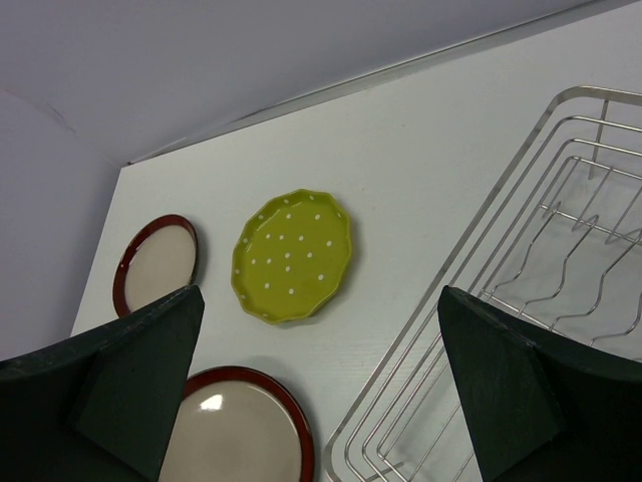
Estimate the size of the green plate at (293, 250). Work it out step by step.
Physical size ≈ 19.2 cm
Opposite edges: (261, 318), (323, 193)
Size in the image = √((323 − 261)² + (318 − 193)²) = 140 px
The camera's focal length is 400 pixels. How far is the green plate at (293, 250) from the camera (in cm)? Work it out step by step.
Distance = focal length × physical size ÷ size in the image = 400 × 19.2 ÷ 140 = 54.9 cm
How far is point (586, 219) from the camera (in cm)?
40.0
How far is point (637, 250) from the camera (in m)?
0.368
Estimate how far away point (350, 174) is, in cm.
57.1
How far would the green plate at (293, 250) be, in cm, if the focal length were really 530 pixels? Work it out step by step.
Distance = focal length × physical size ÷ size in the image = 530 × 19.2 ÷ 140 = 72.7 cm
